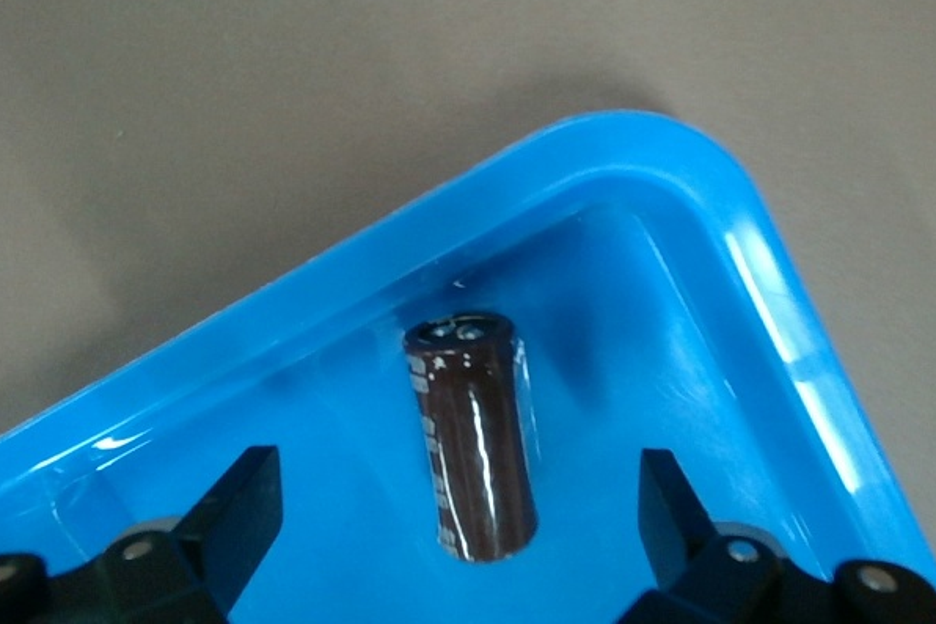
In the photo, does the shallow blue plastic tray at pixel (616,234) need to be moved right or left to come in line with the stationary gripper?
left
Moving the dark cylindrical electrolytic capacitor horizontally to reach the shallow blue plastic tray at pixel (616,234): right or left?
right
Image-space vertical direction needed to move the shallow blue plastic tray at pixel (616,234) onto the dark cylindrical electrolytic capacitor: up or down?
down
